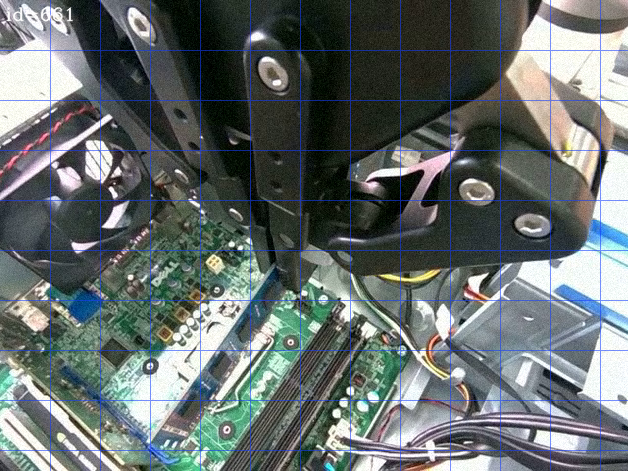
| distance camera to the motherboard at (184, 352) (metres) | 0.29 |
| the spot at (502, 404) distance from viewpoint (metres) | 0.23 |
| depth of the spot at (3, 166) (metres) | 0.19 |
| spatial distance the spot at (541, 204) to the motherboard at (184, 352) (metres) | 0.27 |
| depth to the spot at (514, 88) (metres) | 0.06 |
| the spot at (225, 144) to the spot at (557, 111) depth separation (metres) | 0.02 |
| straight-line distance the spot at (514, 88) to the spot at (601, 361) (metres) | 0.14 |
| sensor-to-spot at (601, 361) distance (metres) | 0.15 |
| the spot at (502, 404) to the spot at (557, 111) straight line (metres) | 0.21 |
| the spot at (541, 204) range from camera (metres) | 0.07 |
